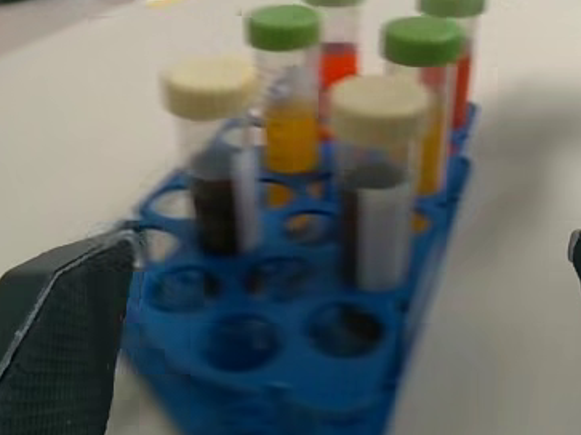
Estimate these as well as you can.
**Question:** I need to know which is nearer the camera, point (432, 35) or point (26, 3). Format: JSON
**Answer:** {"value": "point (432, 35)"}

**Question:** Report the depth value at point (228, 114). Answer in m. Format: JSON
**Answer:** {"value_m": 0.222}

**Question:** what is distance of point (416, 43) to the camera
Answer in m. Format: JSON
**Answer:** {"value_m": 0.252}

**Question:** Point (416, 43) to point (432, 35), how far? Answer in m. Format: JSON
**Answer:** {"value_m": 0.008}

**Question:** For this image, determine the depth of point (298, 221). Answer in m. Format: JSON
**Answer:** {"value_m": 0.283}

